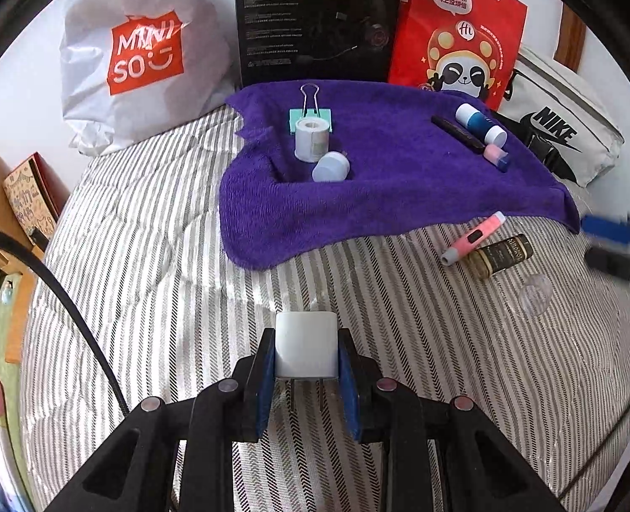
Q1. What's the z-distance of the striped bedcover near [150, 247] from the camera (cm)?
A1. 16.2 cm

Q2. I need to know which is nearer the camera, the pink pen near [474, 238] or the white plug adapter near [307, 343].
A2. the white plug adapter

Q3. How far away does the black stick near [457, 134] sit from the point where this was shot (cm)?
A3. 26.0 cm

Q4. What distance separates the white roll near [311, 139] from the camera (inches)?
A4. 7.5 in

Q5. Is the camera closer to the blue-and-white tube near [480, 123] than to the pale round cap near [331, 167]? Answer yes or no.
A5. no

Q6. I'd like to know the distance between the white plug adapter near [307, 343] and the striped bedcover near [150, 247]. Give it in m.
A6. 0.139 m

